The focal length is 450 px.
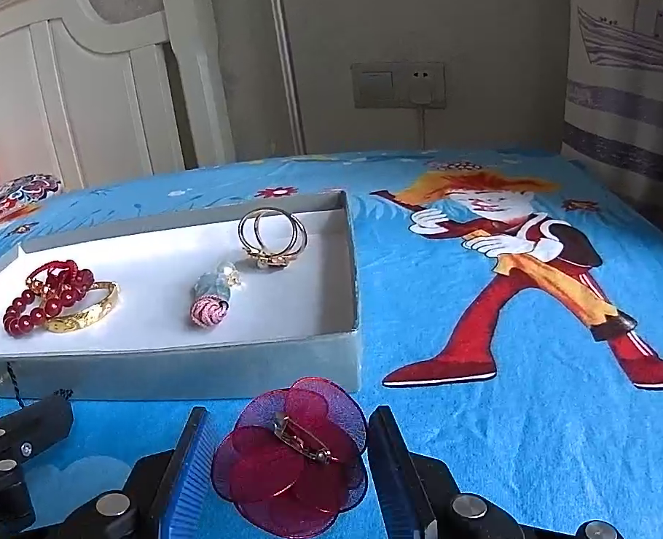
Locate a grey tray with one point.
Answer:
[142, 373]

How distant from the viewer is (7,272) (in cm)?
31.3

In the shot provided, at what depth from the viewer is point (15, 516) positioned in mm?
92

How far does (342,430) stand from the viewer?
0.115 m

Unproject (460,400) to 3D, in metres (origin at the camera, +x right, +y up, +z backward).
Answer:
(0.055, -0.054, -0.179)

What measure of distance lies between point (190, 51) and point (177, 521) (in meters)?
0.901

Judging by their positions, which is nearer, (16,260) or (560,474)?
(560,474)

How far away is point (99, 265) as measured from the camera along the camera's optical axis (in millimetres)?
320

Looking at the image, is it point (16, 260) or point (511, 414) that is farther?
point (16, 260)

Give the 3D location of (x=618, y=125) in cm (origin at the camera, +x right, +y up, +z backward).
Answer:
(34.0, 17.6, -43.3)

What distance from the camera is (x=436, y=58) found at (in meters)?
0.755

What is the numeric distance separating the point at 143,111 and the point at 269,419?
96.2 centimetres

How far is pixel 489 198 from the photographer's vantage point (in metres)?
0.387

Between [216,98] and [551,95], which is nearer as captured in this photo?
[551,95]

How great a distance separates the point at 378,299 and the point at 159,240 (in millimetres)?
183

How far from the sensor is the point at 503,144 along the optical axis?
79.3 centimetres

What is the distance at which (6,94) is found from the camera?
962 millimetres

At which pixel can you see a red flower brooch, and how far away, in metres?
(291, 464), 0.103 metres

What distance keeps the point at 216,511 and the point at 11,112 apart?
4.346ft
